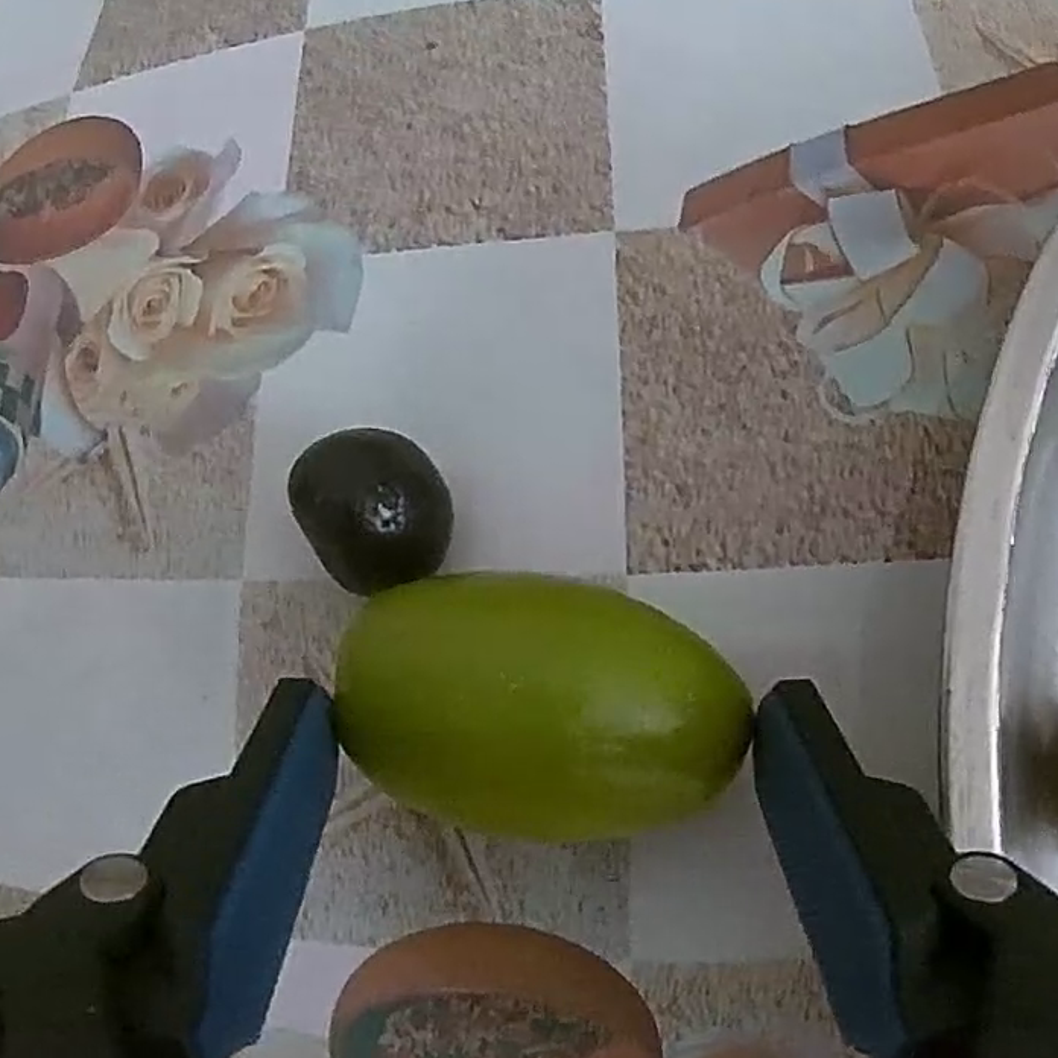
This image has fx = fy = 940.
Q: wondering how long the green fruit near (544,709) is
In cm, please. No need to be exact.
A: 5
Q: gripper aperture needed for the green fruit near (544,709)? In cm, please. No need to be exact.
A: 3
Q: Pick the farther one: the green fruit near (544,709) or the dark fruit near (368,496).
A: dark fruit
